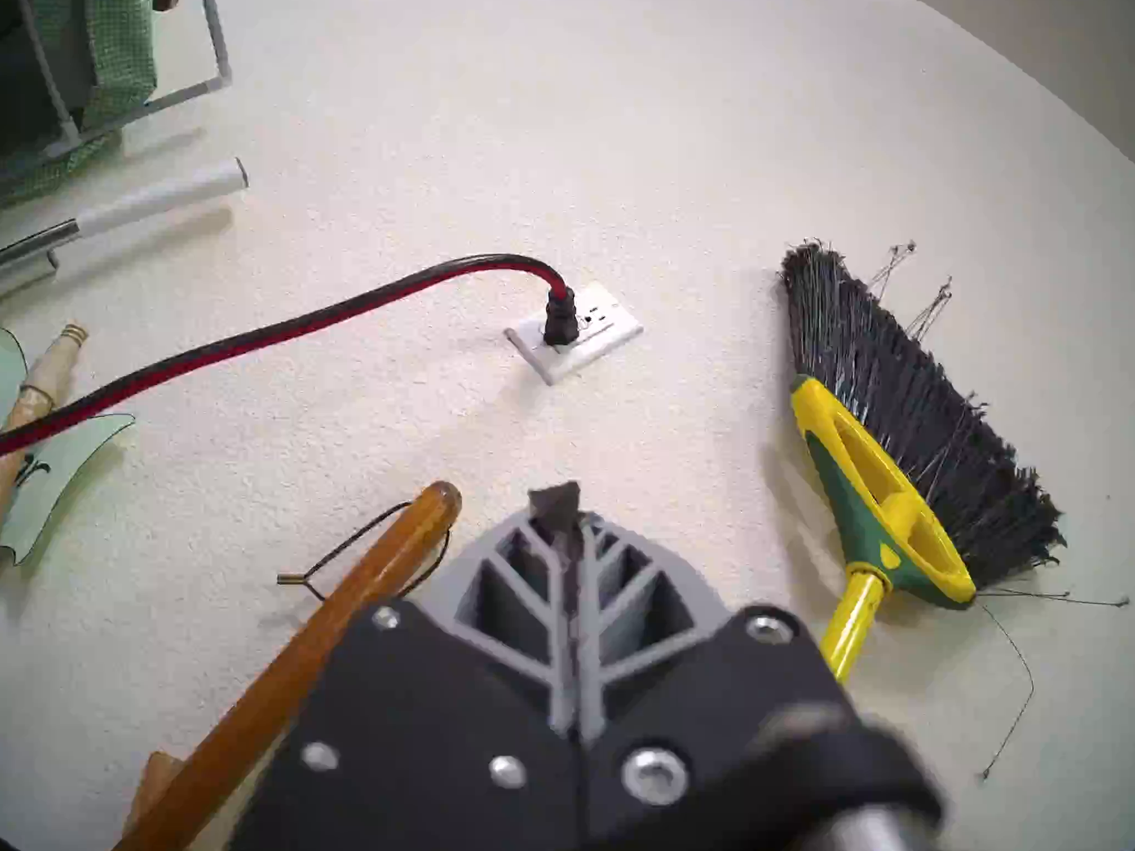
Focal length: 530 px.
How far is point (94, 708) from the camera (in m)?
0.255
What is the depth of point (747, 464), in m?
0.441
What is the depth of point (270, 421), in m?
0.383
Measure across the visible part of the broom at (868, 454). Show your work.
True size ≈ 29.0 cm
Edges: (788, 314), (955, 608)
Apparent size = √((955 − 788)² + (608 − 314)²) = 338 px
